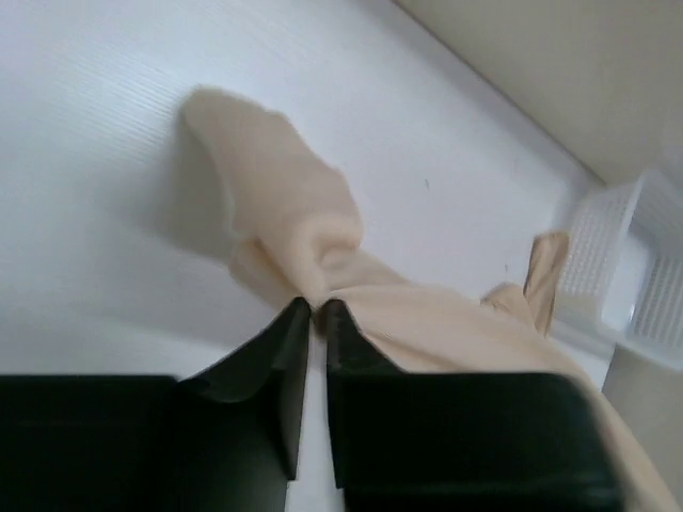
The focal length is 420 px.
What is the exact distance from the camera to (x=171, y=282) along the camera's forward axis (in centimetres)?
41.1

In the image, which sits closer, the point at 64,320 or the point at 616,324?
the point at 64,320

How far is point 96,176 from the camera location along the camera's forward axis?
14.54 inches

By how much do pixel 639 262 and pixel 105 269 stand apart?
3.021ft

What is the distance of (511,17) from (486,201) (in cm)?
23.7

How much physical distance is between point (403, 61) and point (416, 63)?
0.019 meters

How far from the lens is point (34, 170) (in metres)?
0.347

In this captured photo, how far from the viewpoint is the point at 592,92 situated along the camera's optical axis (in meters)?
0.510

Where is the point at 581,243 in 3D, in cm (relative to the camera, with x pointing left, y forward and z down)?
(-39.5, 66.3, -2.6)

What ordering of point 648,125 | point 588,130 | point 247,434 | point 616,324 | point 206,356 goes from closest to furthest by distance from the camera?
point 247,434 → point 206,356 → point 648,125 → point 588,130 → point 616,324

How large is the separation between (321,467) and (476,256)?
0.357 metres

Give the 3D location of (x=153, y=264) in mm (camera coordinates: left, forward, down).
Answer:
(173, 401, 4)

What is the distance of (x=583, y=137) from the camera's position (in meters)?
0.614

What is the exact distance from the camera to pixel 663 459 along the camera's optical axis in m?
0.759

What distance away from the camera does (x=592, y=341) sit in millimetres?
785

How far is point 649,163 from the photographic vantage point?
61.2 centimetres

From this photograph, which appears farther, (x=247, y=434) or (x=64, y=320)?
(x=64, y=320)
